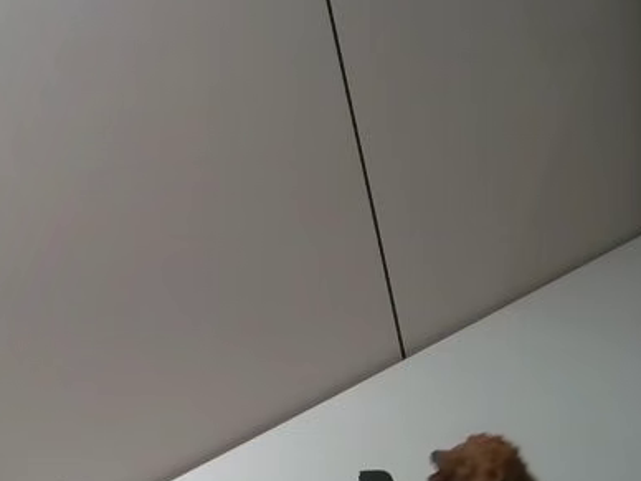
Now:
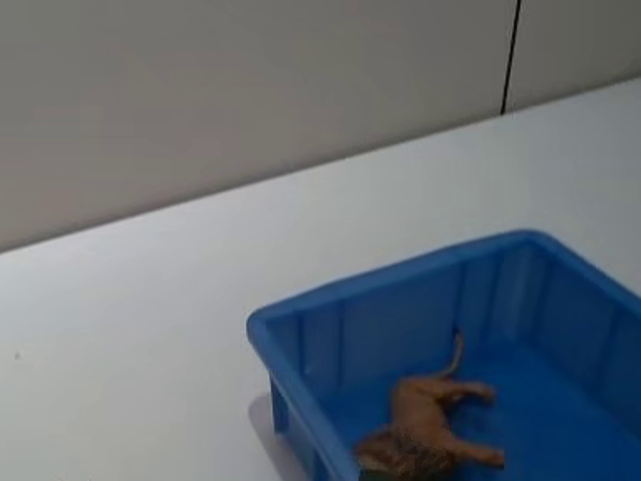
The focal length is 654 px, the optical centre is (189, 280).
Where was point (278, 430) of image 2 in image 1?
out of view
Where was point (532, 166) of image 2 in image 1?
[437, 409]
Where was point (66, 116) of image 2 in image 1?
out of view
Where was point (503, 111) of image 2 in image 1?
[404, 355]
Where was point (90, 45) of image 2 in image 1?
[1, 387]
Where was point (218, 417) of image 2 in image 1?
out of view
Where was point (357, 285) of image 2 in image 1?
out of view
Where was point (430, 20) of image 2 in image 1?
[310, 297]
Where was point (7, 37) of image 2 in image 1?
out of view
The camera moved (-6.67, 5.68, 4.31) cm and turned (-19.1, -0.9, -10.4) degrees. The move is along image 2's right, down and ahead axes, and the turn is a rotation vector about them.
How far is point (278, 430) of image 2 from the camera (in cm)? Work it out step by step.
In image 1: out of view, so can't triangulate
Depth by eye ≈ 35.1 cm
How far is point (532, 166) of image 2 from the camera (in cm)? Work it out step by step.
In image 1: (437, 409)
Lens distortion: small
Without the rotation = (437, 409) rotated by (19.1, 0.9, 10.4) degrees = (436, 233)
Disparity in x = 436 - 532 = -96 px
Pixels from centre = 436 - 189 = 247 px
Depth = (focal length * move right - pixels from centre * move ahead) / disparity = (654 * (-6.67) - 247 * 4.31) / (-96) = (-4362.18 - 1064.57) / (-96) = -5426.75 / (-96) = 56.5 cm
